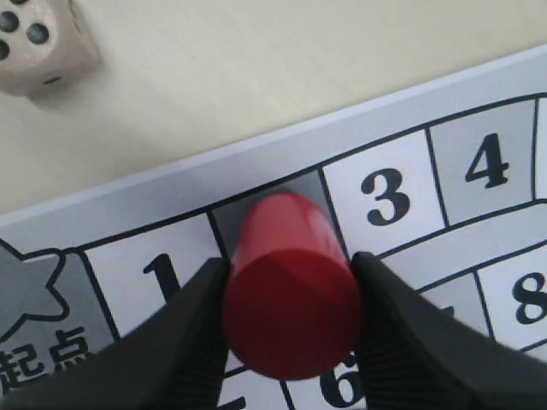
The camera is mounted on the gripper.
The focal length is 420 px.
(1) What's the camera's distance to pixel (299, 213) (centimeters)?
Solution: 13.4 cm
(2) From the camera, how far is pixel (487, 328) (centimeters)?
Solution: 18.6 cm
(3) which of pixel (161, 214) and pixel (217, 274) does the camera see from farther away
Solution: Pixel (161, 214)
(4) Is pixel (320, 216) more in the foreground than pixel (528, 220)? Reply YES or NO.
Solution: YES
